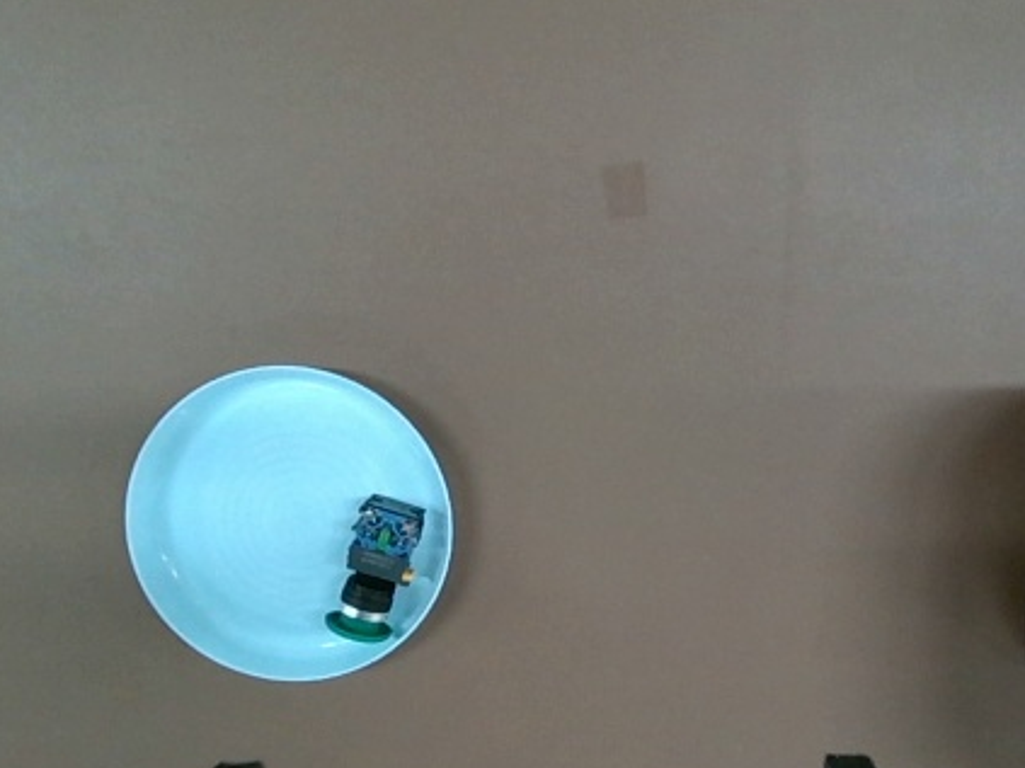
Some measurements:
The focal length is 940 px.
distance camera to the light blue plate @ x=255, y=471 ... 54.4 cm
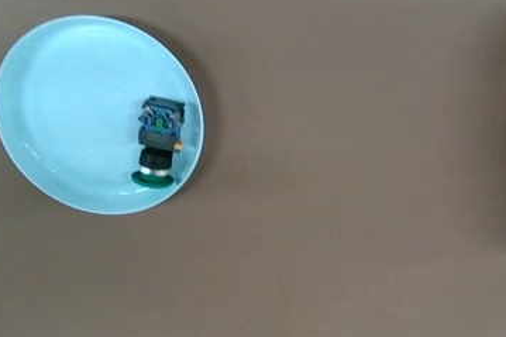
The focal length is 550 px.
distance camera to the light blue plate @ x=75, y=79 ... 49.0 cm
